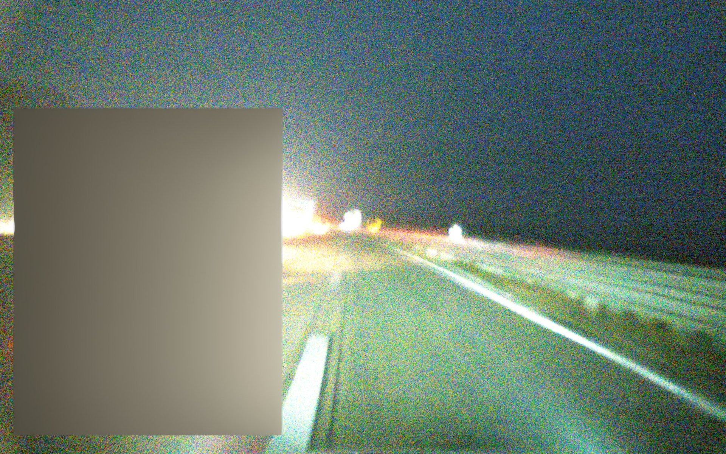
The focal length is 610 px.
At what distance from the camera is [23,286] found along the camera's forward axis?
14.5 metres

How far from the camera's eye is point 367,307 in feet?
36.7

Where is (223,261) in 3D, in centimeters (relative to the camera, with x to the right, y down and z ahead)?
(-241, 60, 1014)

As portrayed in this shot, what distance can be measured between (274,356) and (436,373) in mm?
1923

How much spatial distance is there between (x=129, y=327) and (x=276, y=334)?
2.42 m

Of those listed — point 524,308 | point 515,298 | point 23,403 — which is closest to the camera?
point 23,403

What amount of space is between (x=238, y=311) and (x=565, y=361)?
5377 millimetres

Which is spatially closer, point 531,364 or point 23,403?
point 23,403

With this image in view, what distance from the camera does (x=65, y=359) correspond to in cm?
685

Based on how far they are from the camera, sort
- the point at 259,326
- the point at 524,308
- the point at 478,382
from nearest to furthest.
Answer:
1. the point at 478,382
2. the point at 259,326
3. the point at 524,308

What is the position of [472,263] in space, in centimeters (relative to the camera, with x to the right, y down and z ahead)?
(367, 134, 2153)

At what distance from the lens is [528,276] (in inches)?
579

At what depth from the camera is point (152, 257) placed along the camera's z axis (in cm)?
970

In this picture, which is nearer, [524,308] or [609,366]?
[609,366]

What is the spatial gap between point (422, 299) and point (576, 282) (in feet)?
9.91

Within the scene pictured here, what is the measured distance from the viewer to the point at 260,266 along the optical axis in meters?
13.7

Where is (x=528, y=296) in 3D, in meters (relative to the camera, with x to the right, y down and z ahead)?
(3.34, 1.46, 12.75)

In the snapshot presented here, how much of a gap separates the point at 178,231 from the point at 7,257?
667 inches

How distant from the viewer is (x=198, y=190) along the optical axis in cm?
995

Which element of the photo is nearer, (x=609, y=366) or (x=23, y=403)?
(x=23, y=403)

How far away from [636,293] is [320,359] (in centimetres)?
510

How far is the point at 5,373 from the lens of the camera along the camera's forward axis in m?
6.13

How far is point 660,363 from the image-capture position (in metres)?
6.83
